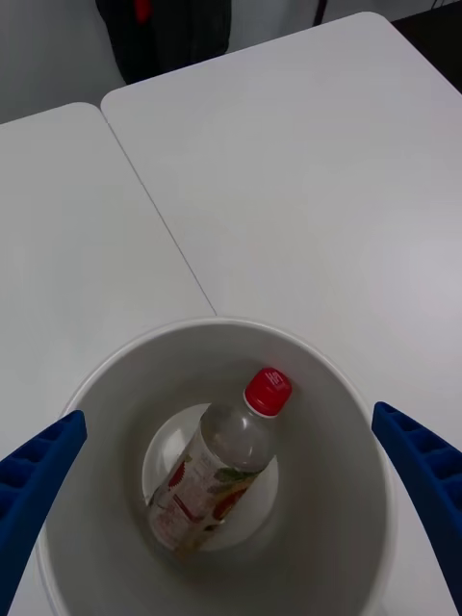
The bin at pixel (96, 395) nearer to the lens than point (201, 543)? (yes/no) Yes.
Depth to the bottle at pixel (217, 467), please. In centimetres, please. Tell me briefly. Estimated at 30 cm.
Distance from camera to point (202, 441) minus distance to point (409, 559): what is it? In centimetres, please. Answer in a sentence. I'd say -10 cm.
